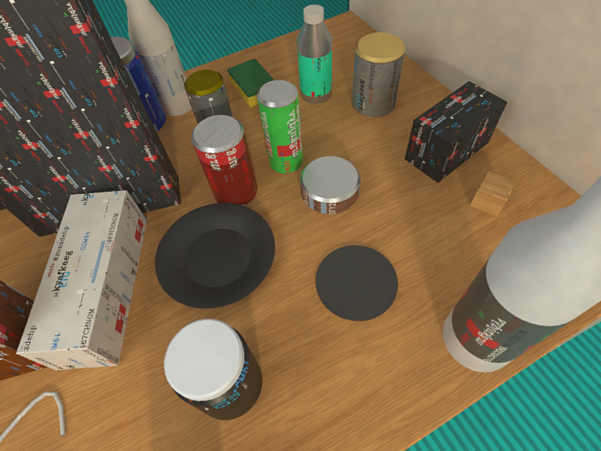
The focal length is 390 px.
Estimate depth: the bottle located at column 315, row 56. In centimetres, please. Return JSON.
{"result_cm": 61.0}
Distance of point column 221, row 339 from the lens? In centimetres, please. Return JSON.
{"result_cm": 34.9}
How far is the jar located at column 213, row 369 from me, looking through this camera? In centimetres, please. Return JSON.
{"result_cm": 33.5}
What's the range from the camera to the box located at column 453, row 130? In centimetres, please. Return JSON.
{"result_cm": 52.1}
Roughly how far is the box located at column 453, row 130 from the jar located at column 213, row 369 in the actual scene? In centimetres, please. Return JSON.
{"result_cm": 41.6}
